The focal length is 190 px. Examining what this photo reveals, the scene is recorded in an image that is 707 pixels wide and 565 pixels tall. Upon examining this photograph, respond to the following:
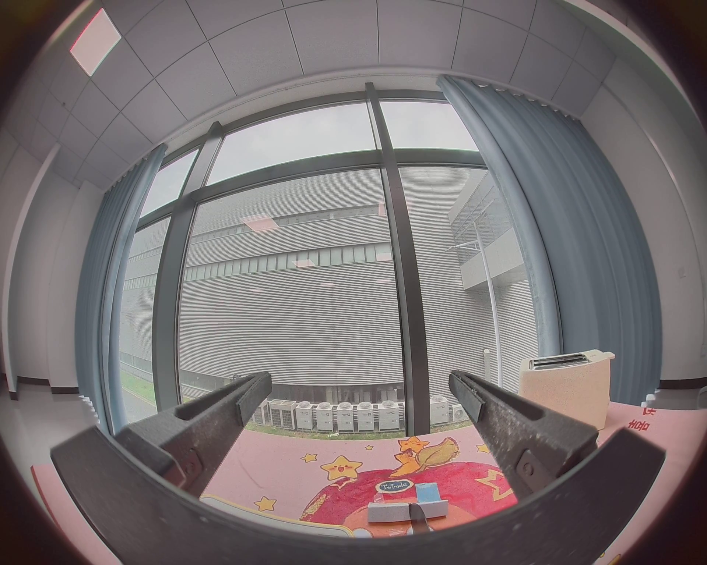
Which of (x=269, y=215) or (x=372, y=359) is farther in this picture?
(x=269, y=215)

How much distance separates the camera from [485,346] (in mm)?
740

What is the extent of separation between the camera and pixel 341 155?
3.331 feet

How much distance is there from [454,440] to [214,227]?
1.55 metres

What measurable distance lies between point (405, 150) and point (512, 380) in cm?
133.2

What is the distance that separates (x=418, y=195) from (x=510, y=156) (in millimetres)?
563

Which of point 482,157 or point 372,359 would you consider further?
point 482,157

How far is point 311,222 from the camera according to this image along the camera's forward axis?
97.1 centimetres

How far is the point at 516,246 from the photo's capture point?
811mm

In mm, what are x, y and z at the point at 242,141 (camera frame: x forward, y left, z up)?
(1282, 954, 1201)

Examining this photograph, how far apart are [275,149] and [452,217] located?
1264 millimetres

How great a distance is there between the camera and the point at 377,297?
0.84 metres

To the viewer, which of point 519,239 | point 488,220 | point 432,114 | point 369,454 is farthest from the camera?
point 432,114

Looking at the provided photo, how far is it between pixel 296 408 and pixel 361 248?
0.80m

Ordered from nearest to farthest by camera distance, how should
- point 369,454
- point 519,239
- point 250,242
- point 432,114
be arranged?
point 369,454
point 519,239
point 250,242
point 432,114

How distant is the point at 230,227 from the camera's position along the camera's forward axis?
1.04 metres

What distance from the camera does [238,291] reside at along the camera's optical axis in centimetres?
93.6

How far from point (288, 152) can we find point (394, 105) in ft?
2.99

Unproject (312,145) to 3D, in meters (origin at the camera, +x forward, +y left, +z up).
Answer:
(1.119, 0.283, 0.912)

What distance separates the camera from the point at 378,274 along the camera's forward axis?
33.98 inches

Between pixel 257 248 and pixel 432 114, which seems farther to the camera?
pixel 432 114

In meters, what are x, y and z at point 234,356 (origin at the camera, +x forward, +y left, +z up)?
(0.859, 0.615, -0.383)

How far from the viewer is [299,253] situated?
3.069ft
